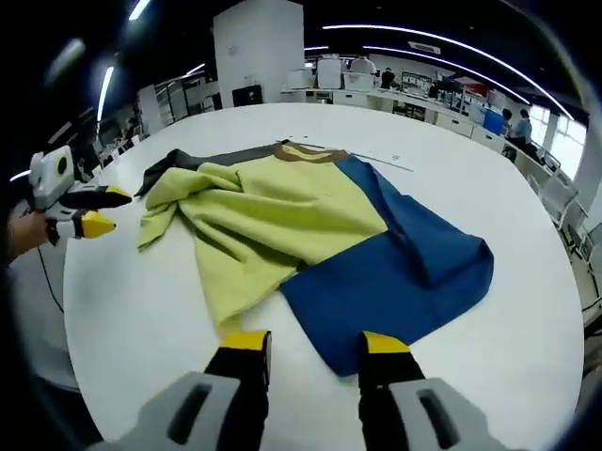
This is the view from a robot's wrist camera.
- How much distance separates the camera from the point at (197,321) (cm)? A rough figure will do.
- 13 cm
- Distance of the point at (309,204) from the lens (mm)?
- 187 mm
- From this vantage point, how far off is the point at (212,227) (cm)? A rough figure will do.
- 19 cm
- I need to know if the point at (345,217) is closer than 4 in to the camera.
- No
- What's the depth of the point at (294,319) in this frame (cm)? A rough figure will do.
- 13 cm
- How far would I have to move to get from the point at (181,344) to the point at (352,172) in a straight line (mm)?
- 284 mm
